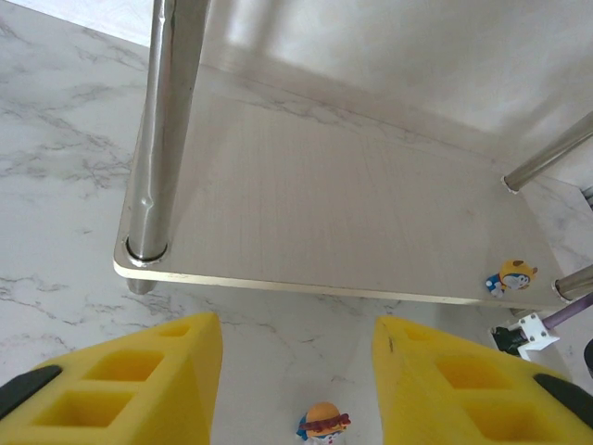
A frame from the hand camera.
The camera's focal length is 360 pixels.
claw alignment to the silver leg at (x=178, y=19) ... Left 1.9 inches and up 2.8 inches
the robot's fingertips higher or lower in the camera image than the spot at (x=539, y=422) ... Higher
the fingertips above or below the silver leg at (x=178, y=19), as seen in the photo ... Below
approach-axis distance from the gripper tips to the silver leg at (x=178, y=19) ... 3.8 inches
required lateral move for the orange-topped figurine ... Right
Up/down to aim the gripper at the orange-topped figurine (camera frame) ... Down
